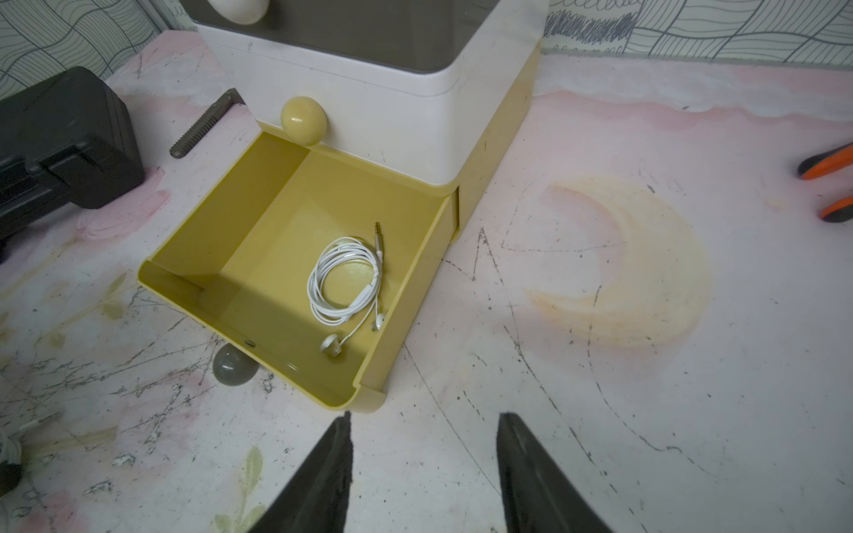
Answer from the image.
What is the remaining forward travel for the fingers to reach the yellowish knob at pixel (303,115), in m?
Approximately 0.14 metres
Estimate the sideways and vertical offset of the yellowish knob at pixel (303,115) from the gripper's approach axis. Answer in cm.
Left by 8 centimetres, up by 8 centimetres
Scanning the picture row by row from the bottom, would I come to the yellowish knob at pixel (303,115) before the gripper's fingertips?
No
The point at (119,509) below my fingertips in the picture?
Yes
